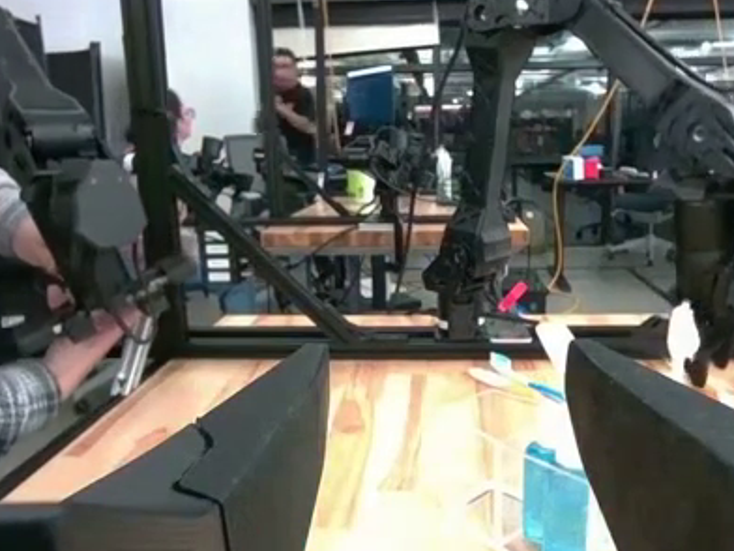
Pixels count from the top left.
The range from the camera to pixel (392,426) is 57.2 cm.
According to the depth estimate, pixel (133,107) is 69.6 cm from the camera.
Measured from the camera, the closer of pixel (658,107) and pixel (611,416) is pixel (611,416).
